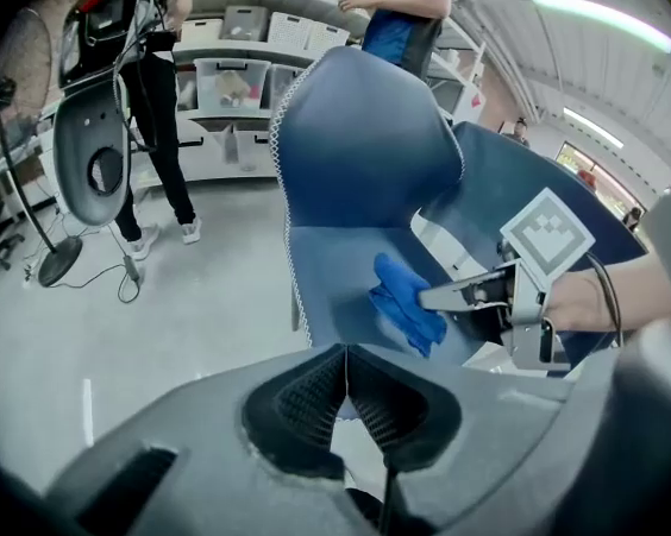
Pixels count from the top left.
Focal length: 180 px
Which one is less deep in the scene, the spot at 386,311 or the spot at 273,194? spot at 386,311
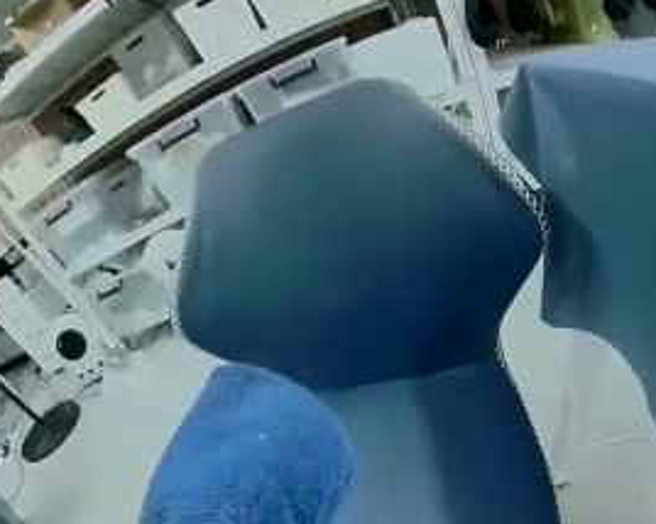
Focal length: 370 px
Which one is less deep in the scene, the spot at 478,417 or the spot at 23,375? spot at 478,417
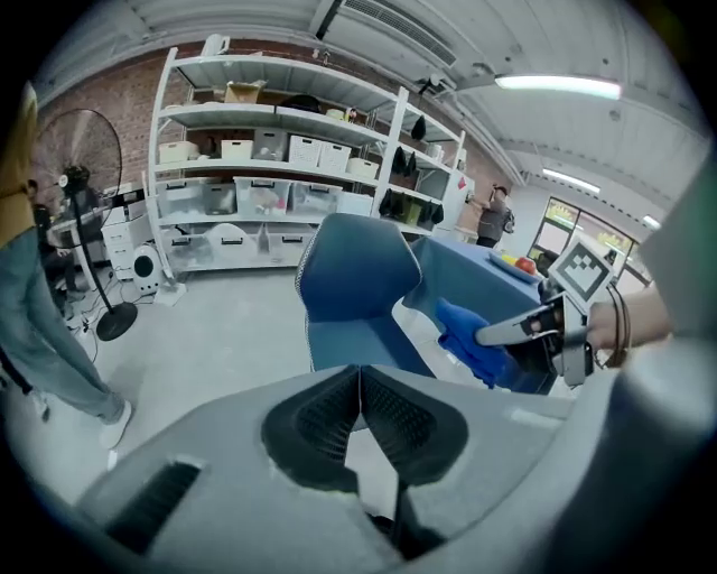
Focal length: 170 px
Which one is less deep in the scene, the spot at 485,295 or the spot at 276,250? spot at 485,295
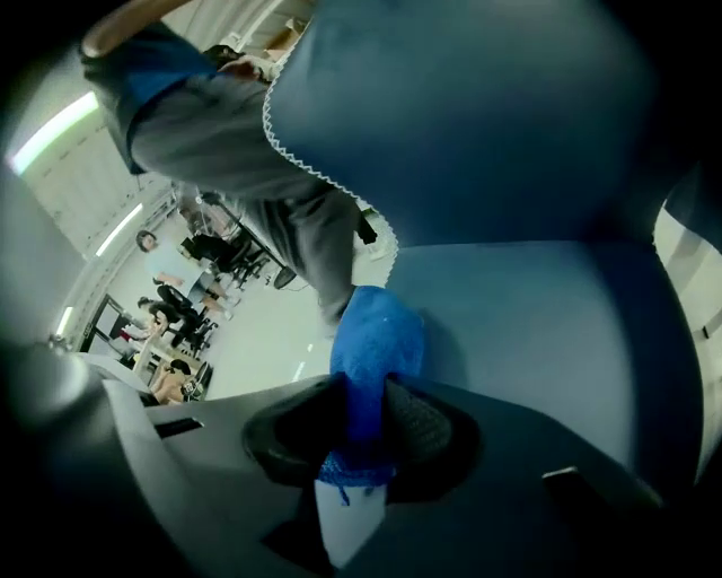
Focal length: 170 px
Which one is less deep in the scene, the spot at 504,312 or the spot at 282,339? spot at 504,312
